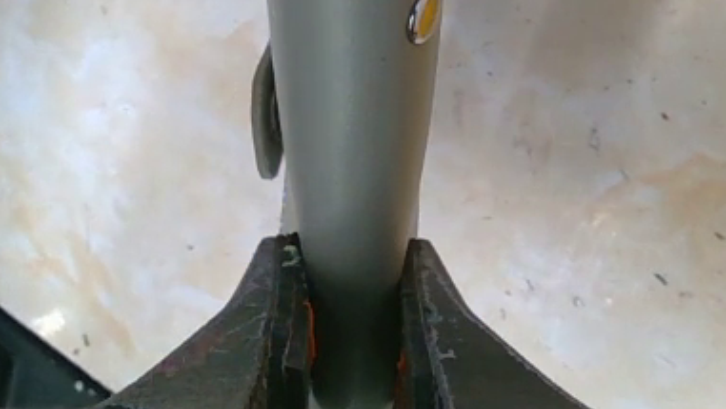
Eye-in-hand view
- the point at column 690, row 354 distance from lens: 21.9 cm
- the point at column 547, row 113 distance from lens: 22.1 cm
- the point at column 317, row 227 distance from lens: 11.5 cm
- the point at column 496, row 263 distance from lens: 23.9 cm
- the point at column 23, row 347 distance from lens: 34.6 cm
